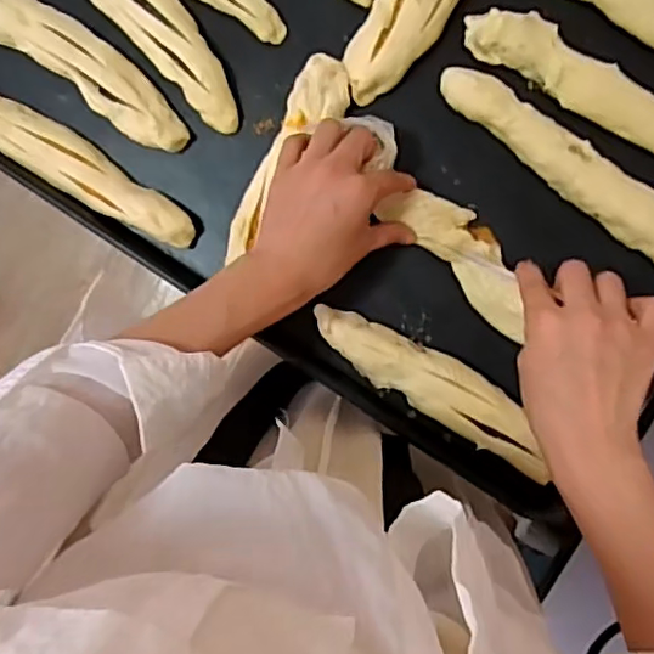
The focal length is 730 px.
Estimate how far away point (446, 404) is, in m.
0.519
